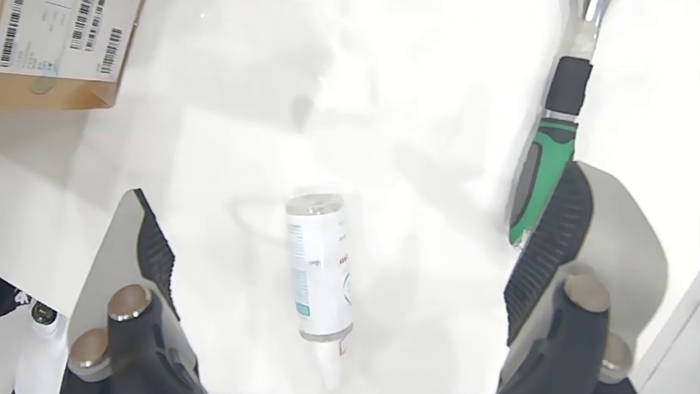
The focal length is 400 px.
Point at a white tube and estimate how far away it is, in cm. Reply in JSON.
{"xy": [320, 266], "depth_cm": 26.6}
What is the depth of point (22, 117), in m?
0.32
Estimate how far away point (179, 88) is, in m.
0.29
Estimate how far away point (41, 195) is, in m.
0.33
